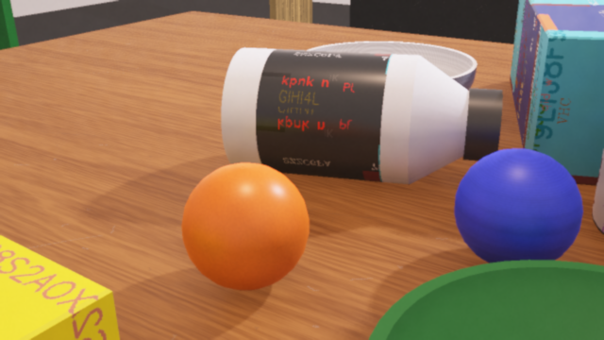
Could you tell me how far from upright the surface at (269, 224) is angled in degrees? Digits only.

26

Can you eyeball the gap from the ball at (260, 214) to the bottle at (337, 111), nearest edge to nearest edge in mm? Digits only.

46

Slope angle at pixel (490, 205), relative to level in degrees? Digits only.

65

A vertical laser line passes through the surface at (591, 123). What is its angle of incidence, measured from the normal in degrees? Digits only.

90

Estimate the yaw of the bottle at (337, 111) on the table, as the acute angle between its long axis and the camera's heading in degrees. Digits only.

75

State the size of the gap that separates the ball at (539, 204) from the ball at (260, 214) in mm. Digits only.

49

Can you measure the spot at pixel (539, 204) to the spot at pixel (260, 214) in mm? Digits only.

83

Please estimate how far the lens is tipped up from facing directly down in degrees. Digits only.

67

